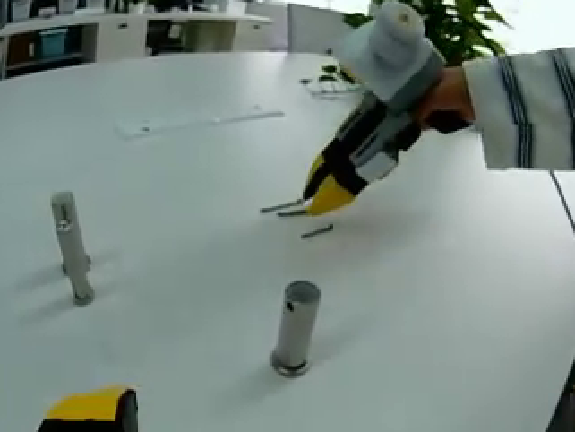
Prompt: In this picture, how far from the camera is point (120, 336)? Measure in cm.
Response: ~23.6 centimeters.

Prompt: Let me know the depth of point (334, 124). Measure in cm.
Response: ~66.9 centimeters.

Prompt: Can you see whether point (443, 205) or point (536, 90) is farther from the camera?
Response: Point (443, 205).

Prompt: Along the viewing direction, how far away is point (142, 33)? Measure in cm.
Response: ~255.1 centimeters.

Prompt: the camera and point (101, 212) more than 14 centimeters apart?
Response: Yes.

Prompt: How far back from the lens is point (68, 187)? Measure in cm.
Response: ~37.9 centimeters.

